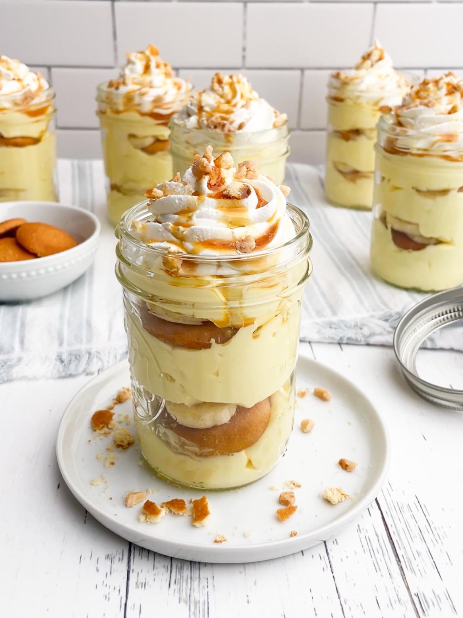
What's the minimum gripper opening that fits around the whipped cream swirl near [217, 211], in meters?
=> Roughly 0.065 m.
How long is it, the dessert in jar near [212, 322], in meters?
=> Roughly 0.146 m.
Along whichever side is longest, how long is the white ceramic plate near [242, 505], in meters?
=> Roughly 0.147 m.
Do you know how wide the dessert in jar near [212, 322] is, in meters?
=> Roughly 0.075 m.
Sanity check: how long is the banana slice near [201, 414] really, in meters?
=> Roughly 0.028 m.
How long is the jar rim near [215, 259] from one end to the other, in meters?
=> Roughly 0.084 m.
